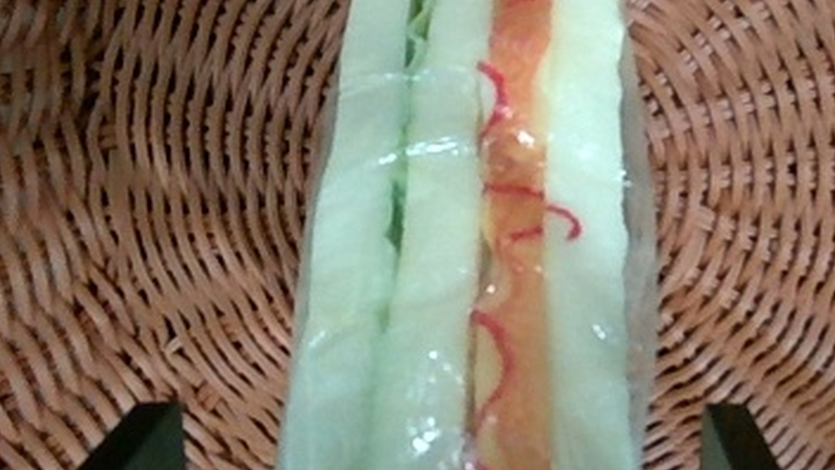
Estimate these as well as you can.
* **Gripper-view vertical move to the sandwich at (477, 257):** Up.
* **the sandwich at (477, 257) distance to camera:** 13.7 cm.
* **sideways move to the sandwich at (477, 257):** Right: 0.6 cm.
